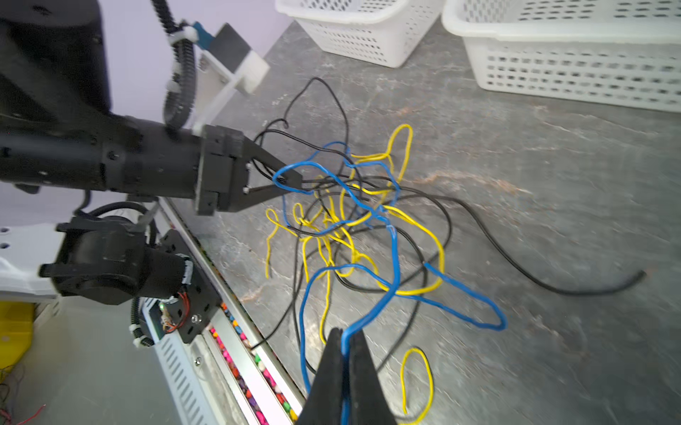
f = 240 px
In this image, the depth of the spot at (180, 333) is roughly 338 mm.
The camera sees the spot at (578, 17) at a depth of 290 mm.
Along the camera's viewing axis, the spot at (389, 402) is 223 mm out.
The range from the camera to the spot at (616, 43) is 168 mm.
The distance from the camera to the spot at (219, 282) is 358 mm.
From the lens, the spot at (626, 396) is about 171 mm away.
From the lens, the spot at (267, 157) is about 235 mm away.
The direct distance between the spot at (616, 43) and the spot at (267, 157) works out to 284 mm.
